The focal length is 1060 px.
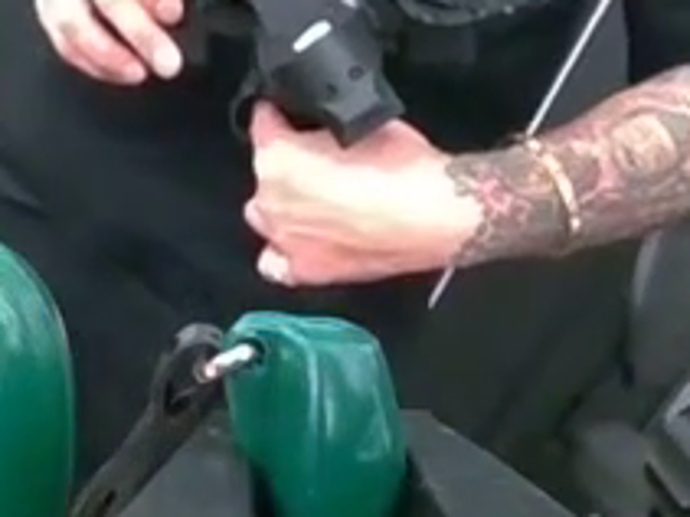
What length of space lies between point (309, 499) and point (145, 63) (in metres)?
0.49

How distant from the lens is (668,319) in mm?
1569

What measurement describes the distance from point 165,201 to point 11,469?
2.189 ft

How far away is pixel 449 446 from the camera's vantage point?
0.320 ft

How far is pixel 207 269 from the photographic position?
75.9cm

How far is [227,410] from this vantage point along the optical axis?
0.328 ft

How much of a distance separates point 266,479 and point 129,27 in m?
0.48

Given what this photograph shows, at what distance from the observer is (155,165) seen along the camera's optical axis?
756mm

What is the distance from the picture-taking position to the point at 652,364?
1.60m

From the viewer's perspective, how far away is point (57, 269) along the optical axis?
2.558 ft

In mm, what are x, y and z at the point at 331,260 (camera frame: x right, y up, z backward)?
(-9, -1, -582)

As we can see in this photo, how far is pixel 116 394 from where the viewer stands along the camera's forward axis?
768 mm

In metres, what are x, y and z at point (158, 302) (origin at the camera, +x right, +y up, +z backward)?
(-0.138, -0.032, -0.767)

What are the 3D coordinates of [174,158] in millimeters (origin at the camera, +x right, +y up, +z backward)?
(-123, 71, -753)

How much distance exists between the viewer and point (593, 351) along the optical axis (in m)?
1.68

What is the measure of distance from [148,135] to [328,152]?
23.6 centimetres
